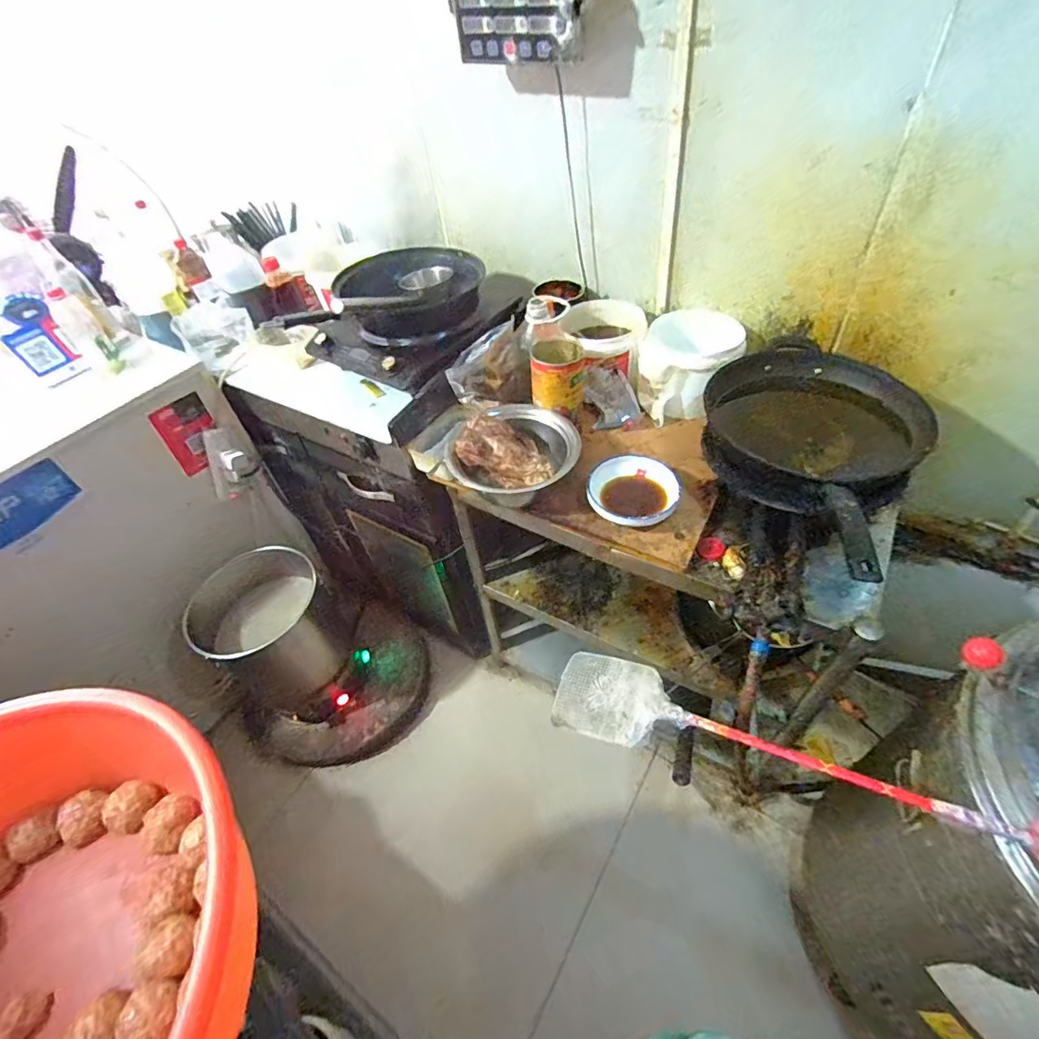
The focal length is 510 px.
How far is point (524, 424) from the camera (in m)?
0.906
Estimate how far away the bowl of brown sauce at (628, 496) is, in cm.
91.7
